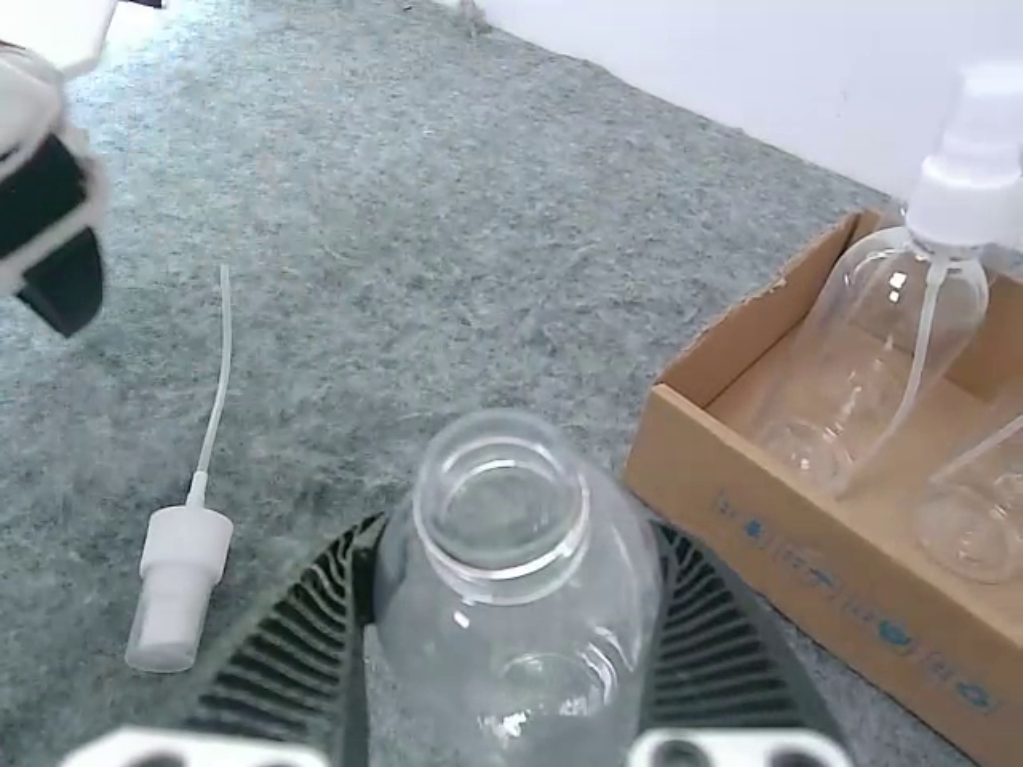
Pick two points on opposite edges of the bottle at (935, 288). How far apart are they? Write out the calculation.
Physical size ≈ 3.9 cm
Opposite edges: (863, 239), (981, 320)
Apparent size = √((981 − 863)² + (320 − 239)²) = 143 px
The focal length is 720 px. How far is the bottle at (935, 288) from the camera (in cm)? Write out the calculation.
Depth = focal length × physical size / apparent size = 720 × 3.9 / 143 = 19.6 cm
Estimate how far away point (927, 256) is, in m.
0.196
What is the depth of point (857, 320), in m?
0.218
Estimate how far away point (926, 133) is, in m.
0.395
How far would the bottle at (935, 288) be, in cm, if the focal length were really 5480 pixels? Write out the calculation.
Depth = focal length × physical size / apparent size = 5480 × 3.9 / 143 = 149.5 cm
